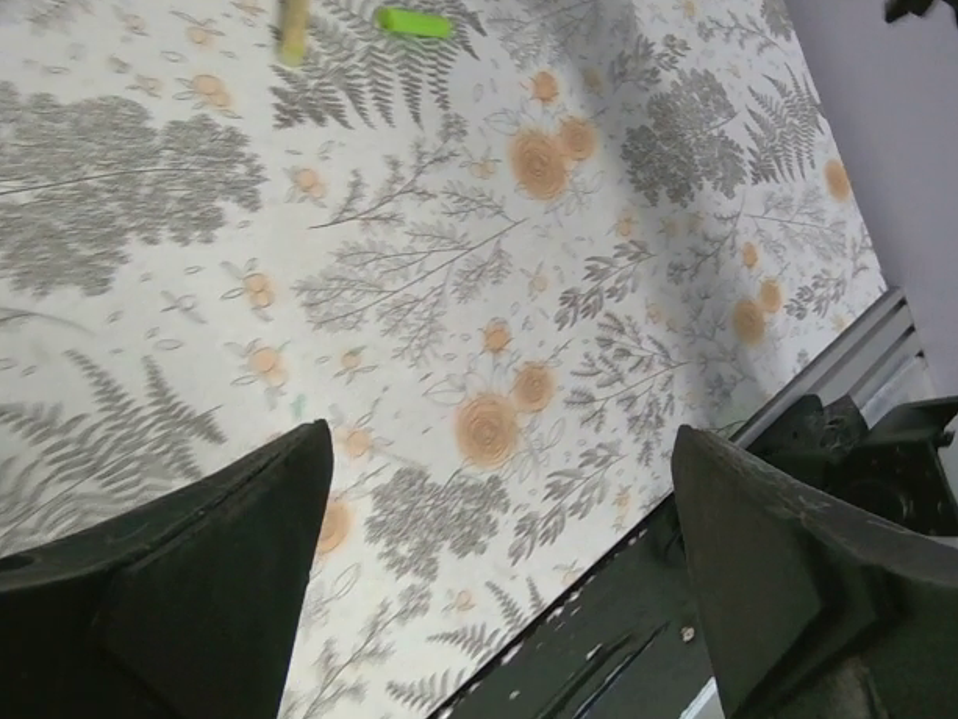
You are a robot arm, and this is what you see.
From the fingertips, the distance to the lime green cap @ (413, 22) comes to 12.3 inches.
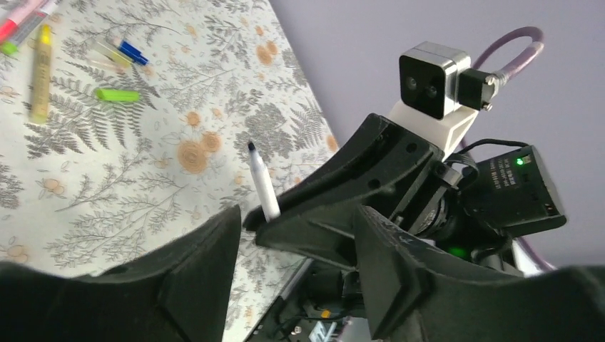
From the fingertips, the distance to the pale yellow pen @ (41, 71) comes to 11.8 inches.
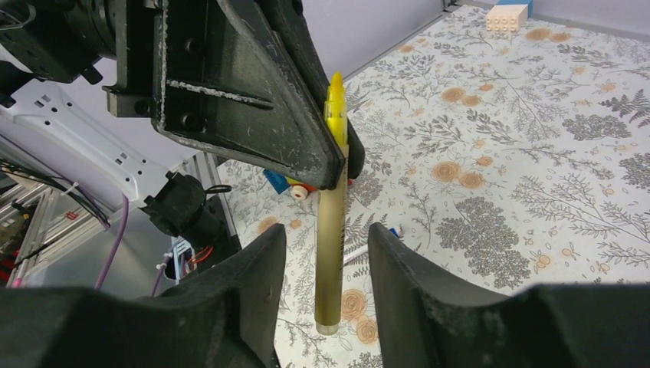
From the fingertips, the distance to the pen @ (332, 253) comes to 0.9 inches.
